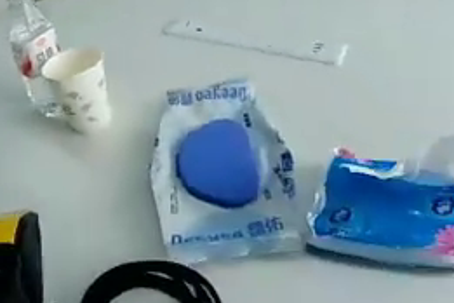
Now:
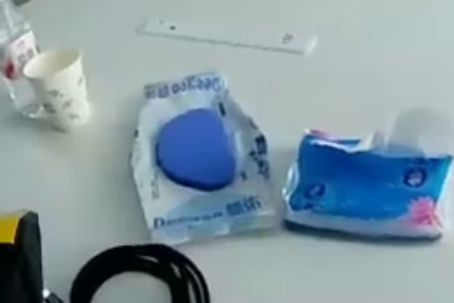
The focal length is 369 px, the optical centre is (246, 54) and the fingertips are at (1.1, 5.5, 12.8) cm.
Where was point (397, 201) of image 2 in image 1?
[424, 229]
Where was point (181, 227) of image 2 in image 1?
[199, 245]
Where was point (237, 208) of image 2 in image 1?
[258, 228]
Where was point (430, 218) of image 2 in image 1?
out of view
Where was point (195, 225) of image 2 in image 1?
[214, 244]
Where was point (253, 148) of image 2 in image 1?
[277, 165]
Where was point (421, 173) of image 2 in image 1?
[450, 201]
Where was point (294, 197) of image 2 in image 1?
[319, 221]
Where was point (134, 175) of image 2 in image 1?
[153, 186]
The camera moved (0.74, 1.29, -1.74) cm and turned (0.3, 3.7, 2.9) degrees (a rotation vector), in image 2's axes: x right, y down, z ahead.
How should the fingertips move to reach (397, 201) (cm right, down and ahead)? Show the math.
Same point in image 1: (424, 229)
Lens distortion: too large to triangulate
Depth by eye ≈ 26.9 cm
Right of the camera ≈ 12.4 cm
Down from the camera ≈ 12.1 cm
Offset = (right, down, depth) - fingertips = (12.4, 12.1, 26.9) - (1.1, 5.5, 12.8) = (11.3, 6.6, 14.1) cm
Between the fingers? no
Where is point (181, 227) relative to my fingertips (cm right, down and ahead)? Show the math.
Same point in image 1: (199, 245)
Lens distortion: too large to triangulate
Depth by eye ≈ 27.6 cm
Right of the camera ≈ -5.3 cm
Down from the camera ≈ 14.1 cm
Offset = (right, down, depth) - fingertips = (-5.3, 14.1, 27.6) - (1.1, 5.5, 12.8) = (-6.4, 8.6, 14.8) cm
Between the fingers? no
